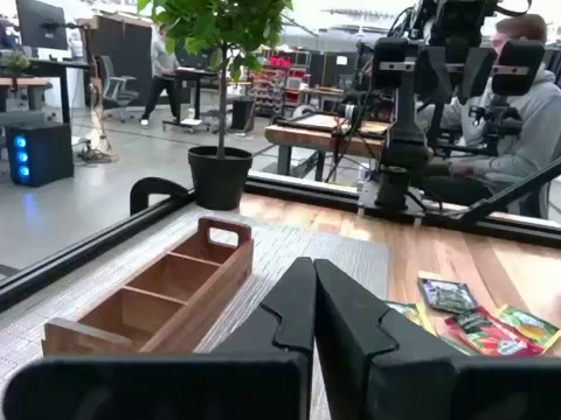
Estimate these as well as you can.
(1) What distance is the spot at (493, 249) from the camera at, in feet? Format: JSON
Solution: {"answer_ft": 2.1}
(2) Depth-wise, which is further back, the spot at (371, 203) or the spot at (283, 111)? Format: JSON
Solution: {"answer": "spot at (283, 111)"}
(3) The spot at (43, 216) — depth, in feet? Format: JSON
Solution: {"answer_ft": 8.6}
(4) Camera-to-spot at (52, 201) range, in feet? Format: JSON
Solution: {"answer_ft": 9.5}
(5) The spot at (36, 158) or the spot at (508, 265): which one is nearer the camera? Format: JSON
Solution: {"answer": "spot at (508, 265)"}
